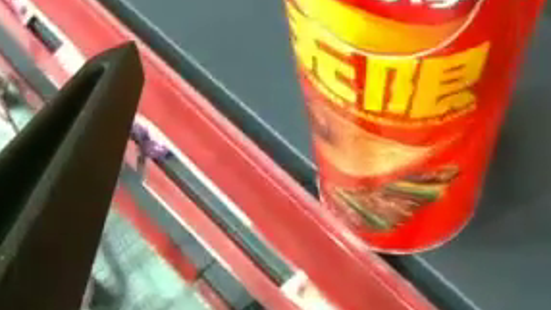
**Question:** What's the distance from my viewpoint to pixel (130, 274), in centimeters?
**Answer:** It's about 124.1 cm away.

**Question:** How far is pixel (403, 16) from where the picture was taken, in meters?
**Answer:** Estimated at 0.113 m.

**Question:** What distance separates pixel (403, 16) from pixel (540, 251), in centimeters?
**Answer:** Estimated: 16.8 cm.

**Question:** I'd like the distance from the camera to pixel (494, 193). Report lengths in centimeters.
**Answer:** It's roughly 25.9 cm from the lens.

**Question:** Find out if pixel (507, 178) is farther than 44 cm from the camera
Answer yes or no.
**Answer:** No

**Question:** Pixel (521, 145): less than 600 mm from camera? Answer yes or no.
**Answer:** Yes

